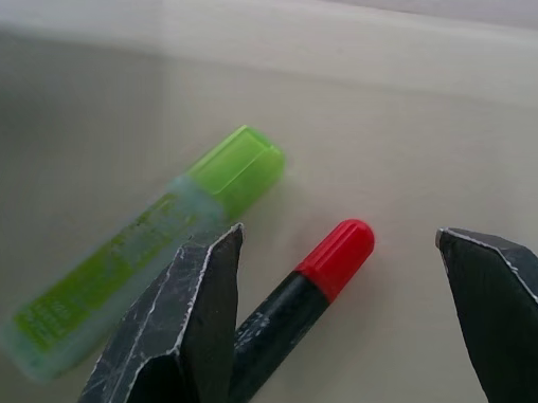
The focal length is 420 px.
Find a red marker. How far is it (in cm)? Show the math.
Pixel: (270, 332)
Edges: (271, 293), (310, 326)
Size in pixels = sqrt((310 - 271)**2 + (326 - 293)**2) = 51 px
True size ~ 1.8 cm
Depth = focal length * true size / size in pixels = 420 * 1.8 / 51 = 14.8 cm
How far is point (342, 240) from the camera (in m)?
0.153
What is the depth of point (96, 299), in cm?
14.0
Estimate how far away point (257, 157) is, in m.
0.169
